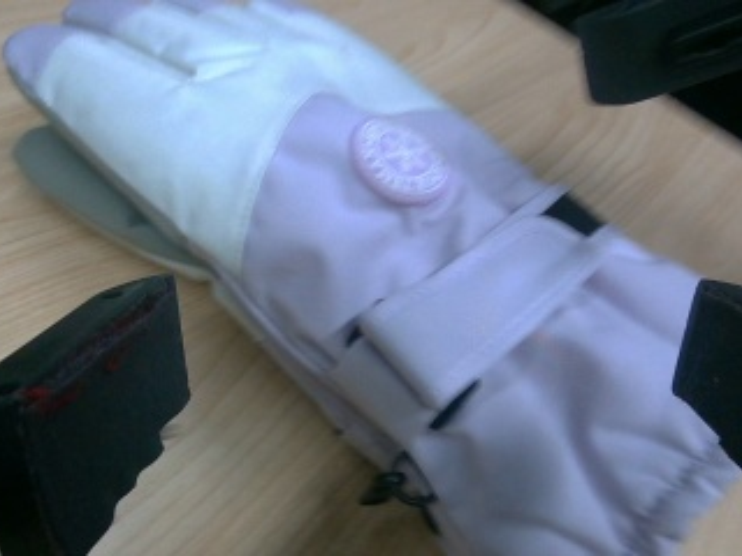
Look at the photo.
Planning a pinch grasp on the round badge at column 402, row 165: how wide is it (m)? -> 0.030m
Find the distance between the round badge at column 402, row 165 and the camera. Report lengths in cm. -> 13.9cm
